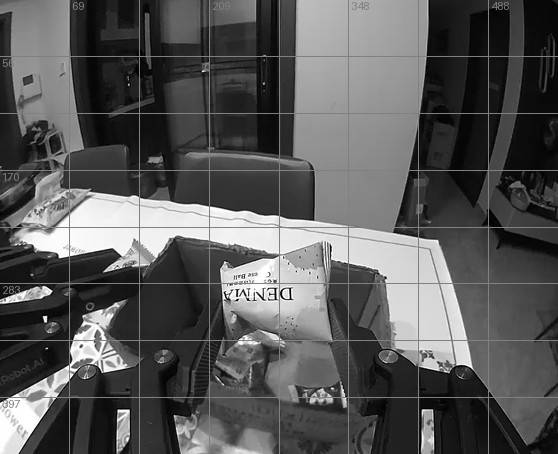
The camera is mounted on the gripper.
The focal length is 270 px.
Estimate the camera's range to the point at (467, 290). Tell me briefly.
The point at (467, 290) is at a depth of 4.4 feet.

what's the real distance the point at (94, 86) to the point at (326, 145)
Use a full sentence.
Measured in 3D, the distance from the point at (94, 86) to the point at (326, 145) is 5.7 feet.

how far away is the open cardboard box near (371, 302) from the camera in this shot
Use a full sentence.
From where the picture was taken, the open cardboard box near (371, 302) is about 0.8 feet away.

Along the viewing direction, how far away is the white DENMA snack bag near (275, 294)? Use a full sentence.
Measured from the camera, the white DENMA snack bag near (275, 294) is 0.4 feet away.

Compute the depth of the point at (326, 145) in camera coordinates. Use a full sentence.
In camera coordinates, the point at (326, 145) has a depth of 4.1 feet.

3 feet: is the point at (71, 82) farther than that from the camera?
yes

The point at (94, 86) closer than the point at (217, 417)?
no

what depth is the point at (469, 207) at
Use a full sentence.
The z-distance from the camera to the point at (469, 207) is 7.2 feet.

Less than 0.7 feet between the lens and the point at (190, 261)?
no

